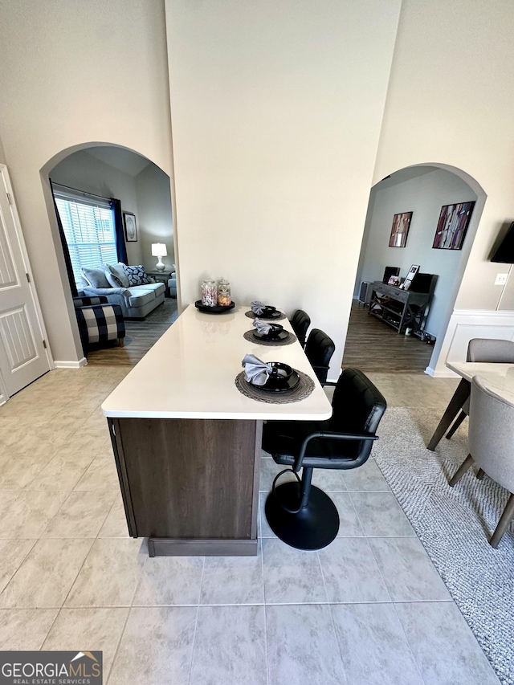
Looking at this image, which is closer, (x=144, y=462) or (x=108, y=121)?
(x=144, y=462)

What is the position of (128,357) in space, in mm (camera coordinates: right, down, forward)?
(-1634, 193, 3465)

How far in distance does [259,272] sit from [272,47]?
1.67 m

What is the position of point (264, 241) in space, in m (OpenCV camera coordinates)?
(0.07, -0.95, 2.55)

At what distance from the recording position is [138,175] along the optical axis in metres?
6.93

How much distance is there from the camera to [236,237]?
254cm

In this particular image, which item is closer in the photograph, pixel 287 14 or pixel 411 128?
pixel 287 14

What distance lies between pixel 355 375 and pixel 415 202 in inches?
214

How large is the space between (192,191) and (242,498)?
241 centimetres

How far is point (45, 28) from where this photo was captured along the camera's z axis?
2174 mm

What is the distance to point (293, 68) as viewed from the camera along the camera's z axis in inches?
84.0

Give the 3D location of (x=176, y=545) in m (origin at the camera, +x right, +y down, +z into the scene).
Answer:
(-0.38, 0.95, 1.28)

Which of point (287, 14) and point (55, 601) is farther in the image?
point (287, 14)

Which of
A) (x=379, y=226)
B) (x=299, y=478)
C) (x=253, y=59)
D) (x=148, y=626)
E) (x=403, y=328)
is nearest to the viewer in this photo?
(x=148, y=626)

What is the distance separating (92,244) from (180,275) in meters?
3.74

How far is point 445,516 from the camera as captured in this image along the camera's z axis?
5.16 feet

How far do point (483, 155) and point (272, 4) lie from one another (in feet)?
7.22

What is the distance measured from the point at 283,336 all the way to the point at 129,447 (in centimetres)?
106

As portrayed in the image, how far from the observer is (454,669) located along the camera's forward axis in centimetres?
100

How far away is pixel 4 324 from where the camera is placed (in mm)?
2480

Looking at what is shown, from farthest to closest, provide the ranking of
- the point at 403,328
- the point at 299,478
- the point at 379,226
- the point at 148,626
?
1. the point at 379,226
2. the point at 403,328
3. the point at 299,478
4. the point at 148,626

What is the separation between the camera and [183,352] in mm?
1503

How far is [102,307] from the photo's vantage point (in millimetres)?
3611
